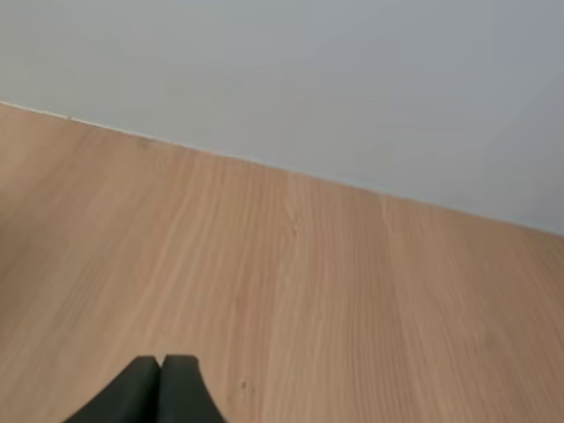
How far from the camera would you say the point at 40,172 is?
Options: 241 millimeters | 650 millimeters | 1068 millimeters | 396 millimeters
396 millimeters
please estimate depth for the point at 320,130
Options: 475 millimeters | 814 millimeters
475 millimeters
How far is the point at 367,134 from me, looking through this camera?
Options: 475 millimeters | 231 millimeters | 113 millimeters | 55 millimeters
475 millimeters
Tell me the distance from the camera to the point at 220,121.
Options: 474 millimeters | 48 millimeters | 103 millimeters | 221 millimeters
474 millimeters
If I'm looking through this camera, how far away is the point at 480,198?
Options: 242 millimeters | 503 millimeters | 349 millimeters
503 millimeters
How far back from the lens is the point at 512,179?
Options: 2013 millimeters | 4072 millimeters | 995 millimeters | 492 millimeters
492 millimeters
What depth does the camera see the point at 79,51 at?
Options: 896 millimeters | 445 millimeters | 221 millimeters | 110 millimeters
445 millimeters
